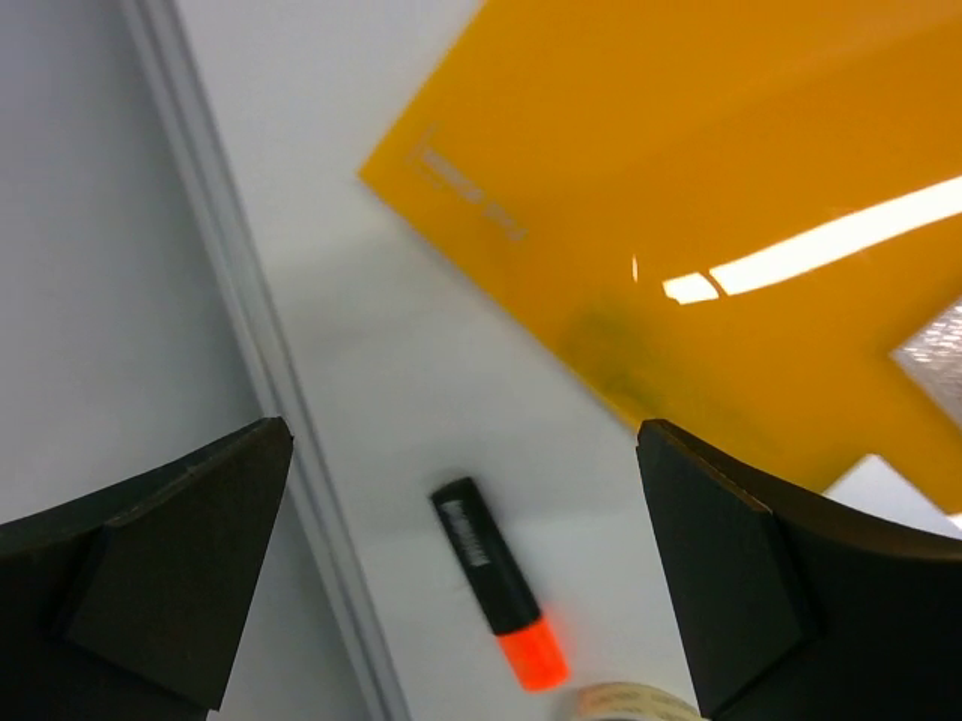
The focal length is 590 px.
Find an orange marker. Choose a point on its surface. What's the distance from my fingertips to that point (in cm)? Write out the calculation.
Where the fingertips would meet: pixel (461, 433), depth ≈ 14.9 cm
Orange marker: pixel (493, 579), depth ≈ 26.6 cm
Forward = object depth − fingertip depth = 26.6 − 14.9 = 11.7 cm
Right of the fingertips ≈ 1.0 cm
Down from the fingertips ≈ 7.9 cm
Total distance = √(forward² + right² + down²) = √(11.7² + 1.0² + 7.9²) = 14.2 cm
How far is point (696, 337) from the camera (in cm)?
23.0
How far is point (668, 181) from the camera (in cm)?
22.1
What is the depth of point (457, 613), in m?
0.292
